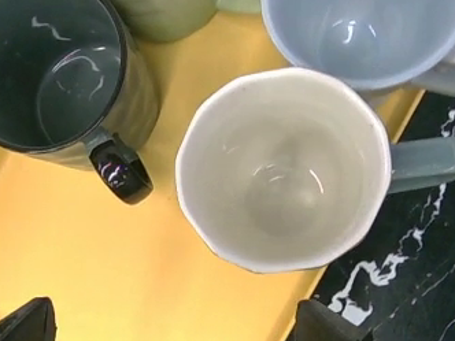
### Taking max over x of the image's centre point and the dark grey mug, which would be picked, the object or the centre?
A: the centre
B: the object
A

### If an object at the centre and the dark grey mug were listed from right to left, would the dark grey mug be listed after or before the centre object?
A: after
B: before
A

